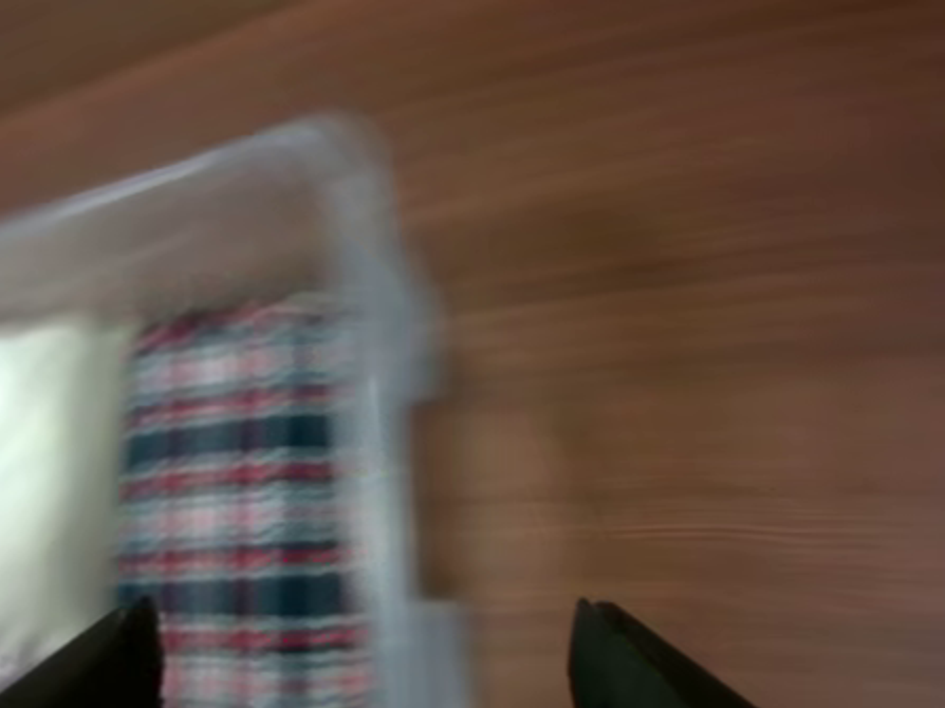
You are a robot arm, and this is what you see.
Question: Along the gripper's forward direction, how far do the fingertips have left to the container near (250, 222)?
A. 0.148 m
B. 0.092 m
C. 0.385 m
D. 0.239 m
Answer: D. 0.239 m

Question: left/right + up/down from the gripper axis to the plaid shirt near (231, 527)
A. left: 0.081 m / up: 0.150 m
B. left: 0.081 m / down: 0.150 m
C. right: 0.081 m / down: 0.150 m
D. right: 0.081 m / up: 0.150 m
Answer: B. left: 0.081 m / down: 0.150 m

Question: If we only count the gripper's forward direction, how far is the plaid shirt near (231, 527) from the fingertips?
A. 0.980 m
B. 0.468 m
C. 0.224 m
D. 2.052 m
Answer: C. 0.224 m

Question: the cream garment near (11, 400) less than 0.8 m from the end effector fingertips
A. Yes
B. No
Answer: A. Yes

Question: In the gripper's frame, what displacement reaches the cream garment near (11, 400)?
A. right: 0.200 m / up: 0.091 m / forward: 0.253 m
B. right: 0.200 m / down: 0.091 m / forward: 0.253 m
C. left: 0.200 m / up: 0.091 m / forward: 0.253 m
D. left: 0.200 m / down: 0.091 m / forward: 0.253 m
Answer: D. left: 0.200 m / down: 0.091 m / forward: 0.253 m

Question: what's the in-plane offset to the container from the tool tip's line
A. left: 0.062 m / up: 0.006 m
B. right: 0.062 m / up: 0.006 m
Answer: A. left: 0.062 m / up: 0.006 m

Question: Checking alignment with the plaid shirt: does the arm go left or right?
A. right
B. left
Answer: B. left

